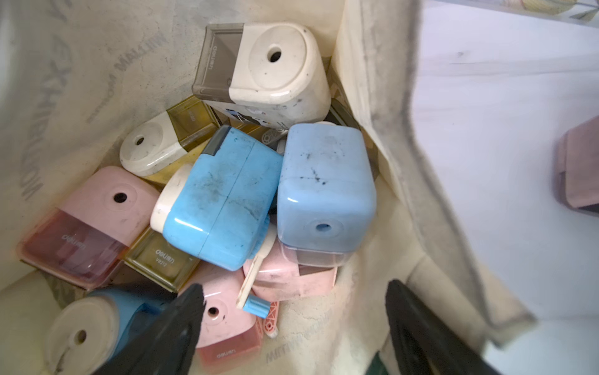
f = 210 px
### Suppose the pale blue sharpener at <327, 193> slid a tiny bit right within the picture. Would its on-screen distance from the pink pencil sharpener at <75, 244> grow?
yes

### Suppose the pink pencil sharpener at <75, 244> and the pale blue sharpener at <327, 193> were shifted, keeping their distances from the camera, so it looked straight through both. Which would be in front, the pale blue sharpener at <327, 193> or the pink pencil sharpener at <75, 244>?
the pale blue sharpener

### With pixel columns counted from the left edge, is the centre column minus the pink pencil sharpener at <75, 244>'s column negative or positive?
positive

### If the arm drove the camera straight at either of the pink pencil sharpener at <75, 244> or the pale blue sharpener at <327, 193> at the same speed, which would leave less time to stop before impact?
the pale blue sharpener

